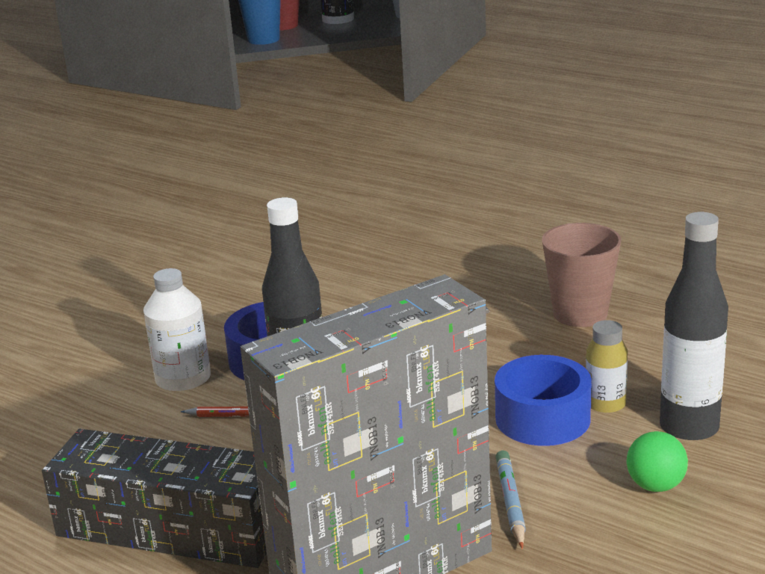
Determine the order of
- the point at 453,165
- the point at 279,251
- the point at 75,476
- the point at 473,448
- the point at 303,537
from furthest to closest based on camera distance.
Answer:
the point at 453,165
the point at 279,251
the point at 75,476
the point at 473,448
the point at 303,537

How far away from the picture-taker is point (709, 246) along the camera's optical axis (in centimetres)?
121.7

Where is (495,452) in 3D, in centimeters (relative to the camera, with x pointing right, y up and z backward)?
(11.4, -16.6, -130.1)

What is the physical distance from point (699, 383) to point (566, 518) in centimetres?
19.6

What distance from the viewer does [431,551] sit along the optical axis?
44.20 inches

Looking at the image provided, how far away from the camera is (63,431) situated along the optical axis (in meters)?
1.38

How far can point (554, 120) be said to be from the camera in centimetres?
210.8

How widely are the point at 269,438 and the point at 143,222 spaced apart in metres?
0.90

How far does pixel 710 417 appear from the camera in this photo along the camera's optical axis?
1.29 metres

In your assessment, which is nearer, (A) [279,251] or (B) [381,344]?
(B) [381,344]

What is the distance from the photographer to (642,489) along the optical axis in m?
1.23

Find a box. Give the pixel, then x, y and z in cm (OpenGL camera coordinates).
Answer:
(375, 436), at (-0.6, -11.9, -103.6)

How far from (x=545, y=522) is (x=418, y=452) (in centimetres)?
19.5

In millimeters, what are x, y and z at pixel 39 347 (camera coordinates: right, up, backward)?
(-409, -72, -1547)

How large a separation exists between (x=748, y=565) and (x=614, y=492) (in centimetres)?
15.0

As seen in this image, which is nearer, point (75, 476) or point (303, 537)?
point (303, 537)

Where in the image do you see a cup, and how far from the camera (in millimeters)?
(580, 274), 1469 millimeters

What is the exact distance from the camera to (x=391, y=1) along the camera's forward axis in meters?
2.72

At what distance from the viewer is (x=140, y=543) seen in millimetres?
1194
